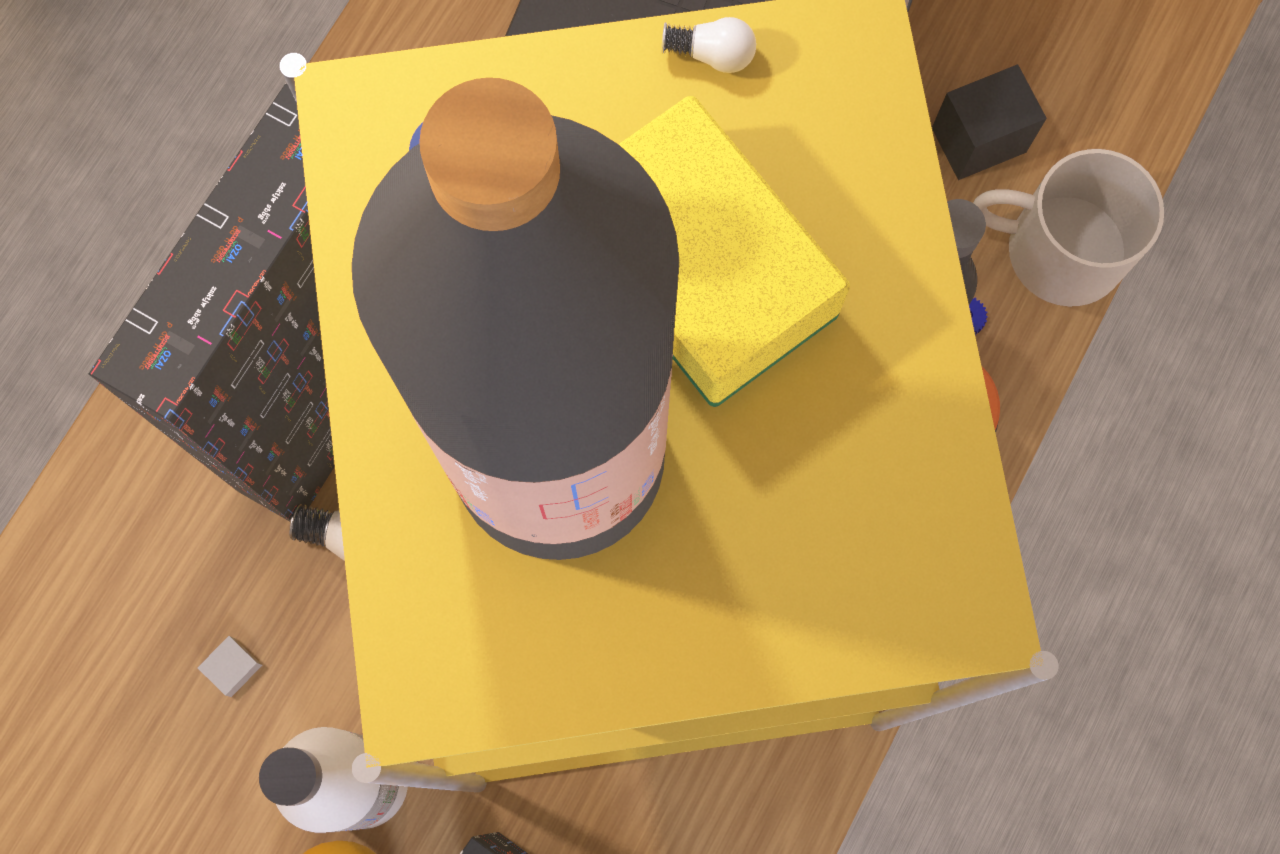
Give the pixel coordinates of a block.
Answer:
(988, 122)

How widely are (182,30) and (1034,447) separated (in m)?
1.348

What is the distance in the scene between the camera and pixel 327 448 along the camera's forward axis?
41.27 inches

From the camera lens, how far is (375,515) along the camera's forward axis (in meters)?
0.634

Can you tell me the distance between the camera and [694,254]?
620 mm

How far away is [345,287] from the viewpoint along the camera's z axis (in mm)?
657

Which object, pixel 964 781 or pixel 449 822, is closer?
pixel 449 822

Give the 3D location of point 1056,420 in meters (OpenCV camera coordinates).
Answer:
(0.501, -0.008, 1.860)

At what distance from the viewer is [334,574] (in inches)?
42.04

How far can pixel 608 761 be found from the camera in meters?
1.031

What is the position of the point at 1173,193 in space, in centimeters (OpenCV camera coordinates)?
(66.6, -29.2, 193.0)

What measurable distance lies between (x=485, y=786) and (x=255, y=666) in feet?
0.574

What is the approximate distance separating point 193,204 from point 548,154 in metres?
1.690

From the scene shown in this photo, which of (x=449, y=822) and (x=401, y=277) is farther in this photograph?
(x=449, y=822)

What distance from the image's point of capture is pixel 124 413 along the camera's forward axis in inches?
43.11

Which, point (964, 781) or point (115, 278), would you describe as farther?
point (115, 278)

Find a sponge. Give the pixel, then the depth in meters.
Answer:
[733,256], 0.620 meters

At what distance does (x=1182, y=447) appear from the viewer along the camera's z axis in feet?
6.078

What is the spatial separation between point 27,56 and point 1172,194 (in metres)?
1.459
